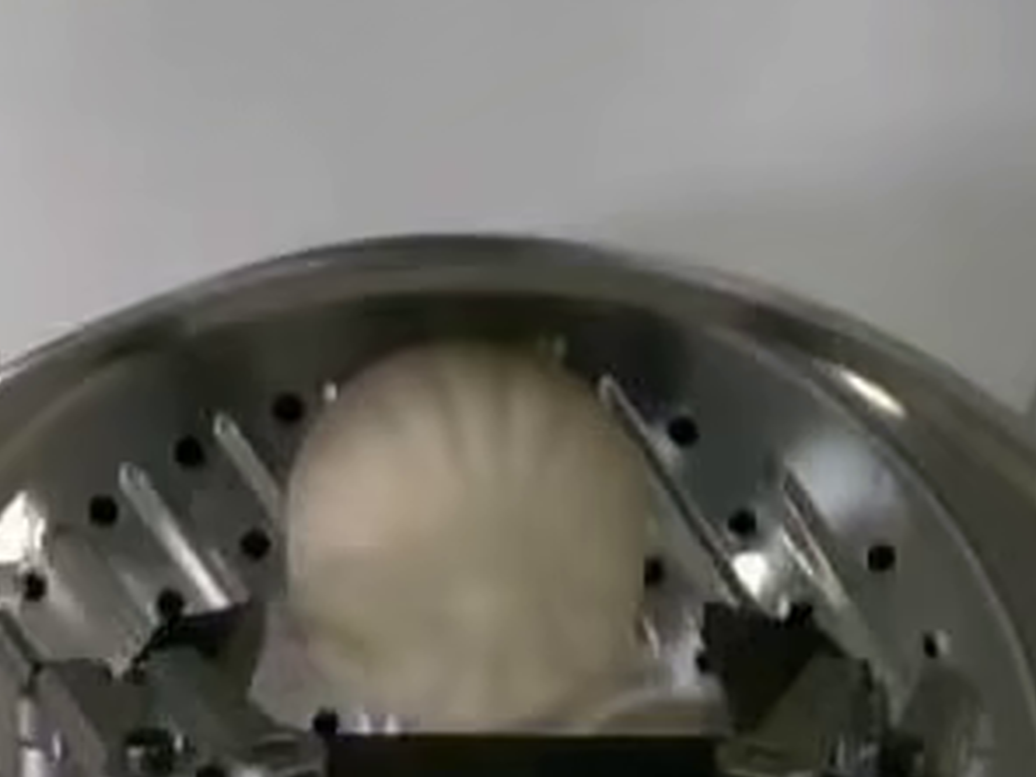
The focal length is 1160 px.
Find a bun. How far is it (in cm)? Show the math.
Location: (467, 530)
Edges: (285, 537), (652, 537)
Span in the image = 652 - 285 = 367 px
Actual span ≈ 7.7 cm
Distance = focal length × actual span / span in the image = 1160 × 7.7 / 367 = 24.3 cm
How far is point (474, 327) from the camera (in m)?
0.24
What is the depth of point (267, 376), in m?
0.25
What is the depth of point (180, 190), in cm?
39.1
